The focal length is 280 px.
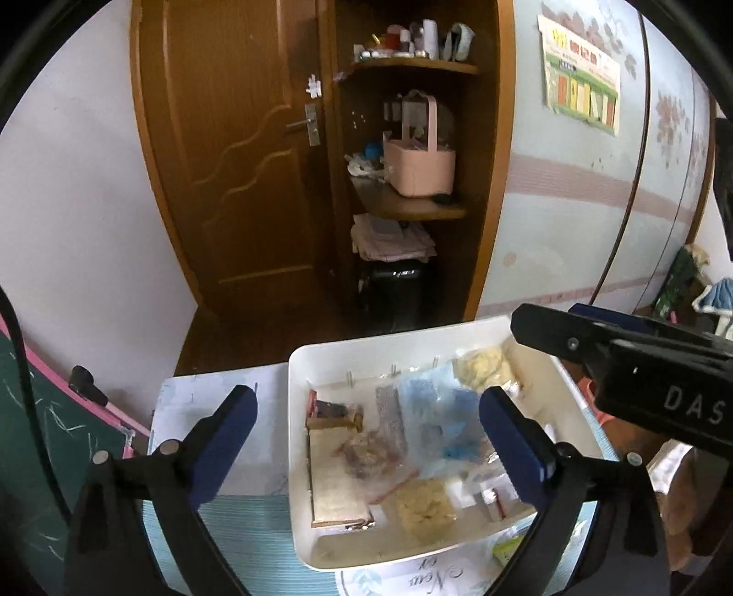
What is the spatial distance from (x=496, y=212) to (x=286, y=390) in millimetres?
663

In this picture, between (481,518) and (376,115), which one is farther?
(376,115)

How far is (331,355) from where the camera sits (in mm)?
333

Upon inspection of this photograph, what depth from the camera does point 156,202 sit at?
100.1 cm

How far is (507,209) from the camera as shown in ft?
2.233

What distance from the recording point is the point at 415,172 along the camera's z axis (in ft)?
2.404

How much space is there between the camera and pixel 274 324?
4.626ft

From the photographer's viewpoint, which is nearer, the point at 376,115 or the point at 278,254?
the point at 376,115

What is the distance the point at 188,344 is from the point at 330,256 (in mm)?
881

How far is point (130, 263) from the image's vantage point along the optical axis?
2.718 feet

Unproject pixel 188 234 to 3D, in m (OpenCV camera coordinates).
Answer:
(-0.882, -0.380, 1.180)

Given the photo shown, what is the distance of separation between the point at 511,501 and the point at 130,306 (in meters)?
1.256

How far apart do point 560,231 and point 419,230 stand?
0.558m

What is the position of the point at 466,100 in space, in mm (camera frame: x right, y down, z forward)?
(273, -562, 562)

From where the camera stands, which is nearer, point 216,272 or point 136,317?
point 136,317

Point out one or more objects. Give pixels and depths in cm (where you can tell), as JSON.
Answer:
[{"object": "green packet", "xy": [509, 548]}, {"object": "white bin", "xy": [300, 527], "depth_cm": 17.8}, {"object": "flat tan wafer-like pack", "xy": [337, 491], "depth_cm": 24.1}, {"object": "snacks", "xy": [412, 449], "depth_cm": 26.5}, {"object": "tablecloth", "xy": [257, 541], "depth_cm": 21.9}]

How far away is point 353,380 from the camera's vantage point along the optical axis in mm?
371

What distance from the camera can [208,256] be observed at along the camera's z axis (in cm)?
128.2
